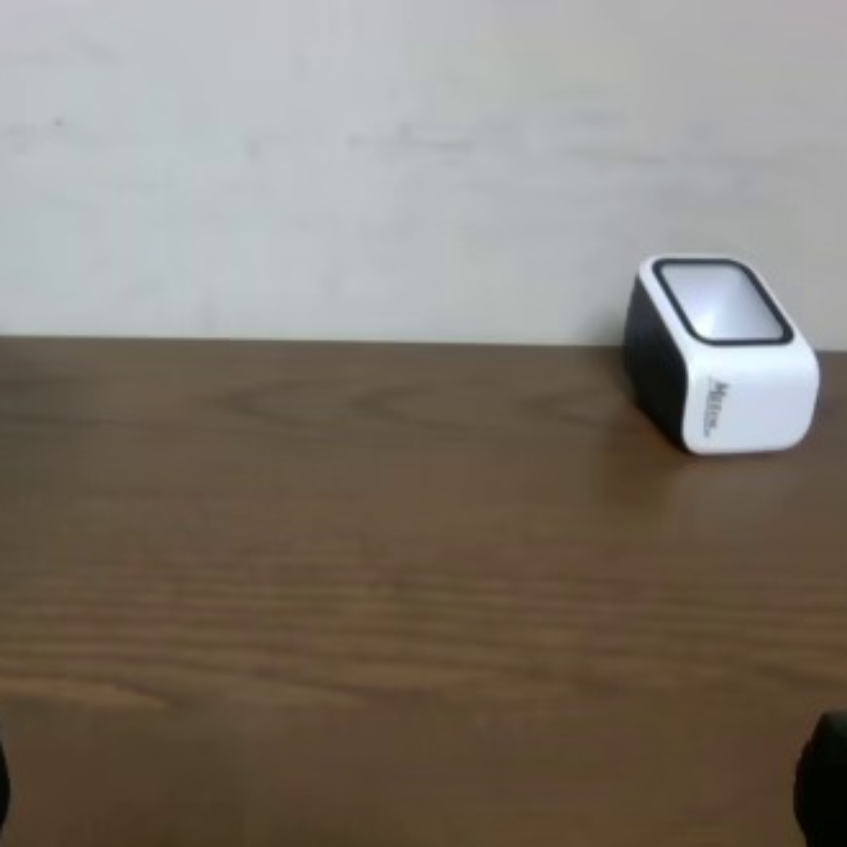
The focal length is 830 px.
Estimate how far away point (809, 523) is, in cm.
45.2
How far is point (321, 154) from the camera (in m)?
0.559
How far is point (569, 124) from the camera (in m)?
0.561
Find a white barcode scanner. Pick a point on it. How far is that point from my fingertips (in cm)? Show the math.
Where the fingertips would meet: at (393, 756), depth ≈ 9.5 cm
White barcode scanner: at (715, 349), depth ≈ 48.4 cm
Ahead = object depth - fingertip depth = 48.4 - 9.5 = 38.9 cm
Right of the fingertips ≈ 18.3 cm
Down from the fingertips ≈ -10.0 cm
Total distance = sqrt(ahead^2 + right^2 + down^2) = sqrt(38.9^2 + 18.3^2 + (-10.0)^2) = 44.1 cm
